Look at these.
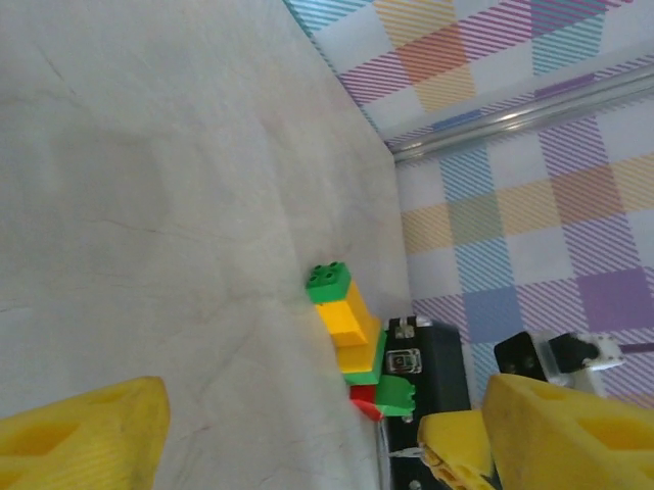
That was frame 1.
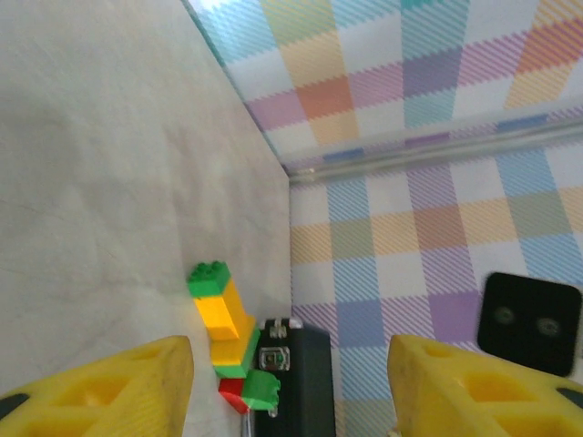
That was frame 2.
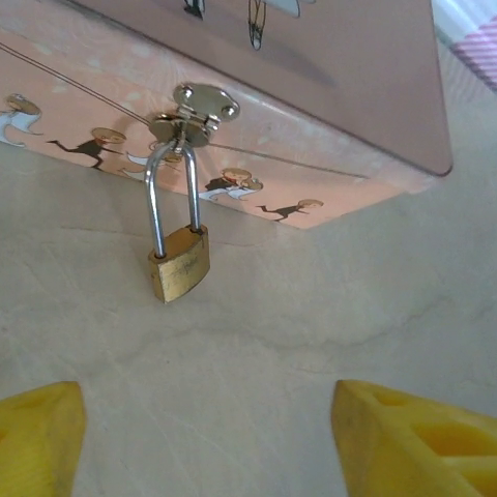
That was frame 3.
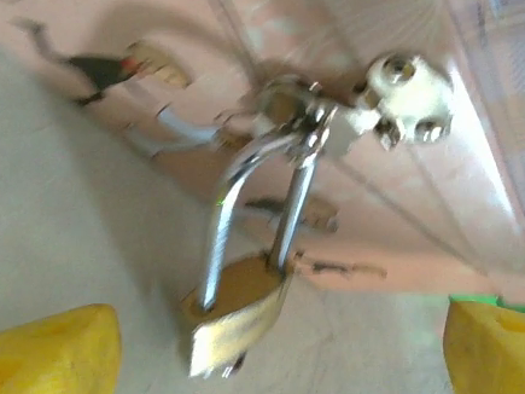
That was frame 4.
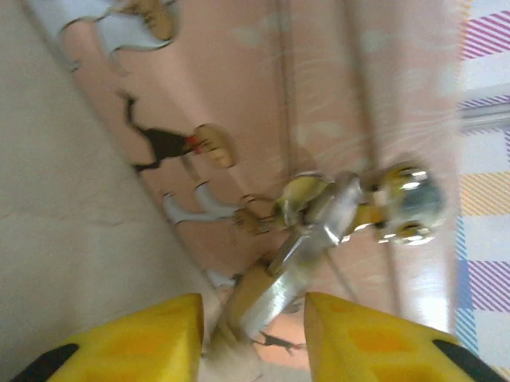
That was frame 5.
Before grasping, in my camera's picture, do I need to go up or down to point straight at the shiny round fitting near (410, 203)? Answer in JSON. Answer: {"answer": "up"}
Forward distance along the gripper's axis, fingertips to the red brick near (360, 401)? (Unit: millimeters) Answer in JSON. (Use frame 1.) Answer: {"answer_mm": 222}
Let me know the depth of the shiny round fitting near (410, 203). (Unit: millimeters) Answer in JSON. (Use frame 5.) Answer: {"answer_mm": 83}
